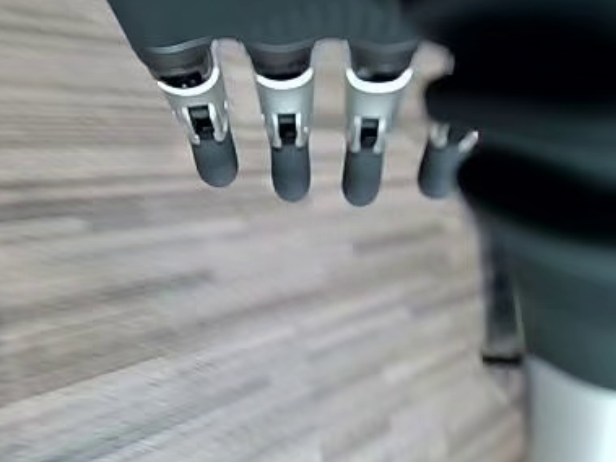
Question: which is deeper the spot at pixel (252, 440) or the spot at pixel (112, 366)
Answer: spot at pixel (252, 440)

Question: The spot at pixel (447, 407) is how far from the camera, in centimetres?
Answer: 100.6

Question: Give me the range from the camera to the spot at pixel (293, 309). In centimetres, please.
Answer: 77.5

